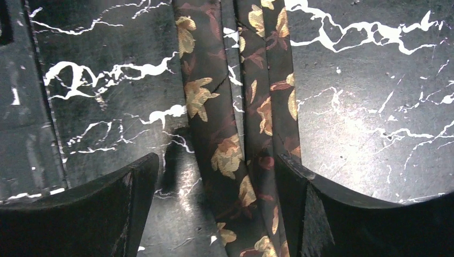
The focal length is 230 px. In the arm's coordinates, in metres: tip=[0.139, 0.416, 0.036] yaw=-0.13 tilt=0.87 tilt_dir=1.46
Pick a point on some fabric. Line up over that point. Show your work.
Fabric: at (237, 172)
Where the gripper would land: (216, 156)
Offset right in the image ≈ 0.015 m
Offset up in the image ≈ -0.011 m
Image right, in the arm's axes = (cos(yaw), sin(yaw)) = (cos(-0.13), sin(-0.13)) = (0.992, -0.130)
Image up, in the arm's axes = (-sin(yaw), cos(yaw)) = (0.130, 0.992)
Move = offset right × image right + offset up × image up = 0.015 × (0.992, -0.130) + (-0.011) × (0.130, 0.992) = (0.013, -0.013) m
Goal = tip + move = (0.139, 0.416) + (0.013, -0.013) = (0.152, 0.403) m
Length of the move = √(0.013² + (-0.013)²) = 0.018 m
Lined up to begin with (within 0.02 m)? 0.018 < 0.02, so yes
